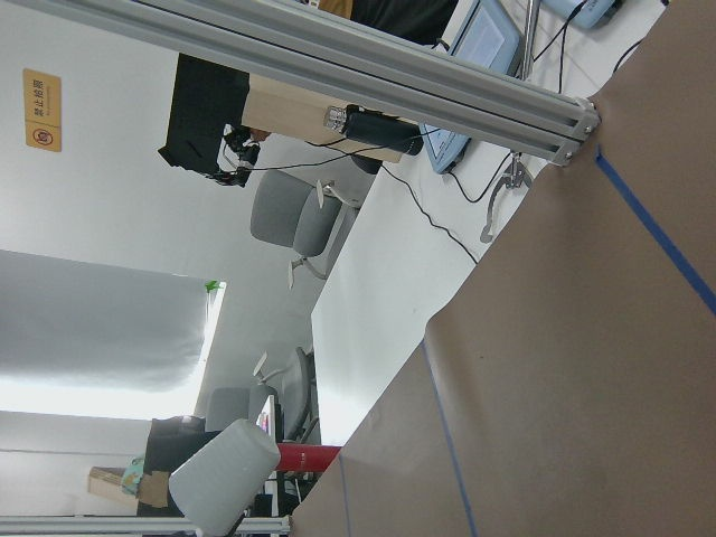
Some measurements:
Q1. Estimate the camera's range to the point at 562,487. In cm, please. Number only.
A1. 51.1

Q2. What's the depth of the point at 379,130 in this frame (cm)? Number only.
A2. 114.9

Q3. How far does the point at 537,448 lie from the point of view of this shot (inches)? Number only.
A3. 21.7

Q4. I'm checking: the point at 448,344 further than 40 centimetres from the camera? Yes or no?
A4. yes

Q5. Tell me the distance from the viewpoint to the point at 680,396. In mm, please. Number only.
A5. 411

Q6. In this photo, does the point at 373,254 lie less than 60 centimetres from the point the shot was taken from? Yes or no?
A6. no

